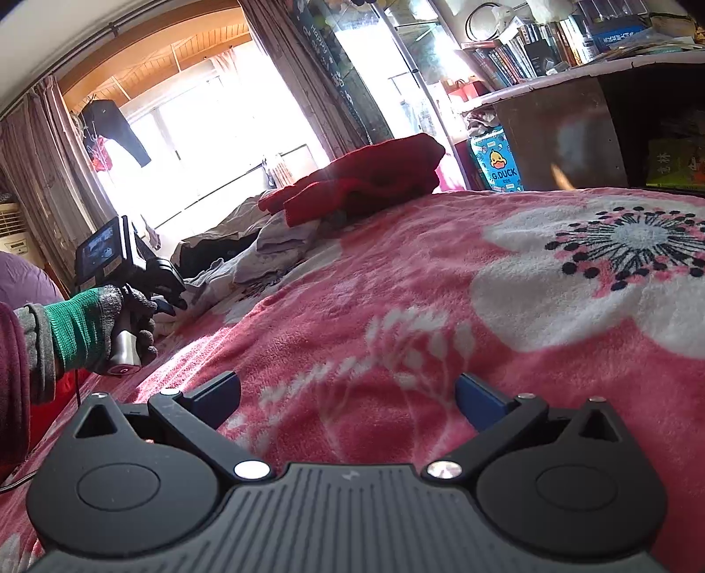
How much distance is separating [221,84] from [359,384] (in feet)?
12.261

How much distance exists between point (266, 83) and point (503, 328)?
11.869ft

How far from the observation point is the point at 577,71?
46.7 cm

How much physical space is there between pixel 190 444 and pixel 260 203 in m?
0.596

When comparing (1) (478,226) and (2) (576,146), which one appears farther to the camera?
(2) (576,146)

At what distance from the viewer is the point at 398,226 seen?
0.365m

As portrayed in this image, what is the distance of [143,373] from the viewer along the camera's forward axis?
13.38 inches

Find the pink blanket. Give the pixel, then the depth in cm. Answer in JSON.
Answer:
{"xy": [397, 273], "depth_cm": 24.4}

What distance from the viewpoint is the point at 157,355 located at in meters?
0.380

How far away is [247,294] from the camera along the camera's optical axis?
436mm

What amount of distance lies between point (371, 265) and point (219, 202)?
3.254 meters

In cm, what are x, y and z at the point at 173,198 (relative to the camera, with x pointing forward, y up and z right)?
(293.9, 102.2, -179.9)

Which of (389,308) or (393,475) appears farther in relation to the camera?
(389,308)

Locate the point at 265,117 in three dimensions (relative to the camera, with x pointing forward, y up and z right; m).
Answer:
(2.975, 1.863, -0.854)

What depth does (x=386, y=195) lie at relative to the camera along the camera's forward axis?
510 millimetres

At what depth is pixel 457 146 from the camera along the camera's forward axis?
4.389 feet

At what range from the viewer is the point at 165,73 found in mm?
2411

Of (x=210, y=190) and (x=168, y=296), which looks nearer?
(x=168, y=296)
